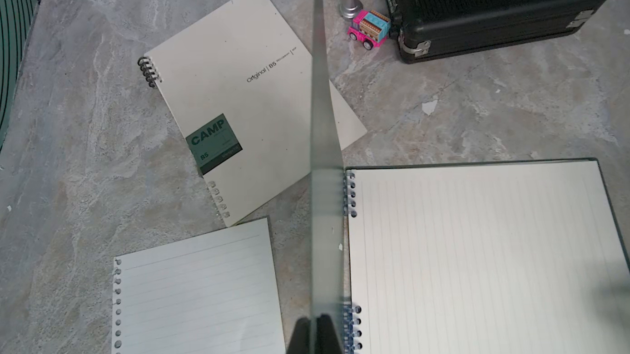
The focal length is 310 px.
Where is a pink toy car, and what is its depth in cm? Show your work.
Pixel: (369, 29)
Opposite edges: (353, 19), (386, 39)
Size in the image = √((386 - 353)² + (39 - 19)²) = 39 px
Actual size ≈ 4.7 cm
Distance from the camera = focal length · actual size / size in the image = 310 · 4.7 / 39 = 37.4 cm
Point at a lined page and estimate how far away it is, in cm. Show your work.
Pixel: (199, 345)
Opposite edges: (113, 319), (280, 319)
Size in the image = 280 - 113 = 167 px
Actual size ≈ 17.8 cm
Distance from the camera = focal length · actual size / size in the image = 310 · 17.8 / 167 = 33.0 cm
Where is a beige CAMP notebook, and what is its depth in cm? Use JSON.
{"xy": [233, 69], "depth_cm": 39.9}
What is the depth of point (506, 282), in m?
0.290
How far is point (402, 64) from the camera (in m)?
0.377
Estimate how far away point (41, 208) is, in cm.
37.0
